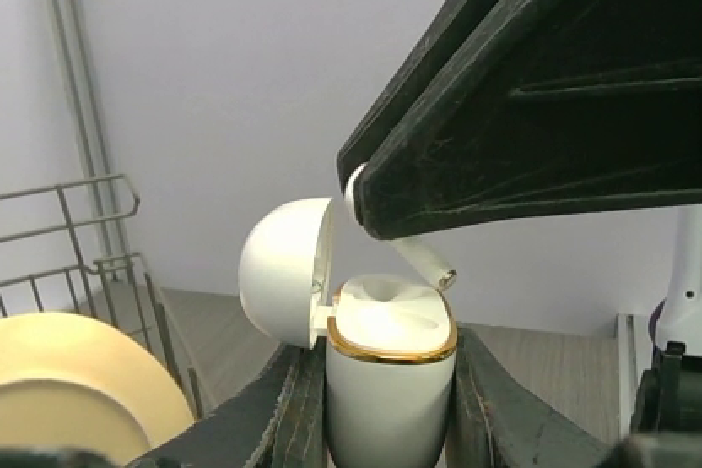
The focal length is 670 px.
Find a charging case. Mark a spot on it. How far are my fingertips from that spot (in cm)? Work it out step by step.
Where the fingertips would meet: at (388, 340), depth ~ 14.9 cm
Charging case: at (388, 326), depth ~ 11.2 cm
Forward = object depth - fingertip depth = 11.2 - 14.9 = -3.7 cm
Right of the fingertips ~ 0.1 cm
Down from the fingertips ~ -0.7 cm
Straight-line distance = sqrt(forward**2 + right**2 + down**2) = sqrt((-3.7)**2 + 0.1**2 + (-0.7)**2) = 3.8 cm
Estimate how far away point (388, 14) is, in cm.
74.5
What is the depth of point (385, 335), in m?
0.110
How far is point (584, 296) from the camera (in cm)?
81.0
